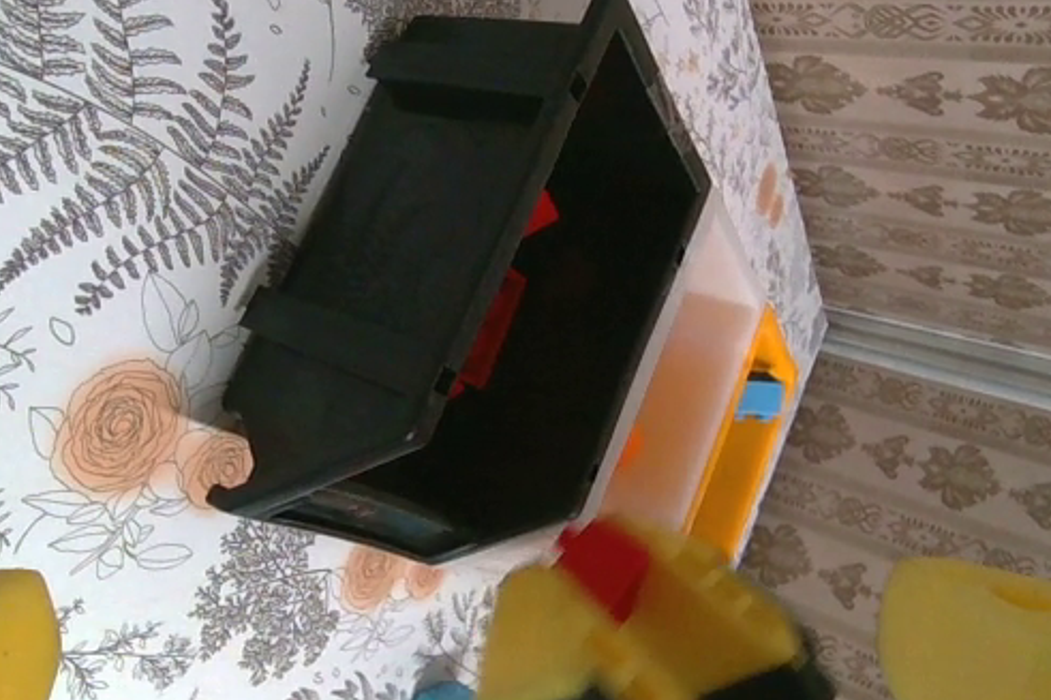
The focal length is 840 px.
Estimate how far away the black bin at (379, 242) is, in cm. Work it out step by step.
Real size ≈ 17.7 cm
Opposite edges: (364, 541), (566, 24)
Size in the image = √((566 - 364)² + (541 - 24)²) = 555 px
Distance = focal length × real size / size in the image = 840 × 17.7 / 555 = 26.8 cm
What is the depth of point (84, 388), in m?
0.221
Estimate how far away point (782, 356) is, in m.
0.483
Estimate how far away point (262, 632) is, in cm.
30.0
